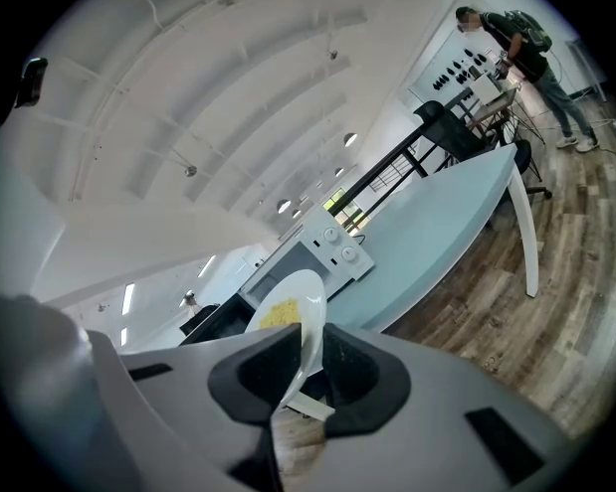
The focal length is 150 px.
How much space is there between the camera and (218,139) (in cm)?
242.1

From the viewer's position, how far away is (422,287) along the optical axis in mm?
262

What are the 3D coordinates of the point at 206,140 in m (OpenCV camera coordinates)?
(-1.958, -2.033, 2.229)

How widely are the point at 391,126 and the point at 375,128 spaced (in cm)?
58.1

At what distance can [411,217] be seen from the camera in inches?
20.29

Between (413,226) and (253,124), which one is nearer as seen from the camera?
(413,226)

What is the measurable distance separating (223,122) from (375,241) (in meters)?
3.424

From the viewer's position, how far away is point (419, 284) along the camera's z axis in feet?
0.863

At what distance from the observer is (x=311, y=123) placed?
3.804m

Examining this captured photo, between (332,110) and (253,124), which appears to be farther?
(332,110)

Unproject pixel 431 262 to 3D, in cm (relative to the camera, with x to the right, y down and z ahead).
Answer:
(26.1, 3.5, 26.3)

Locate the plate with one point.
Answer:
[311, 288]

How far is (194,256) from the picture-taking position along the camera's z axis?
2453 millimetres

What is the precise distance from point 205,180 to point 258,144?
5.114ft

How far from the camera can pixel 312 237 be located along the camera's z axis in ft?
1.518

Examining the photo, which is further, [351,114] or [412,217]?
[351,114]

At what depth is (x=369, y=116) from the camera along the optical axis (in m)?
4.211

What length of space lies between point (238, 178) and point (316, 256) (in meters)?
4.204
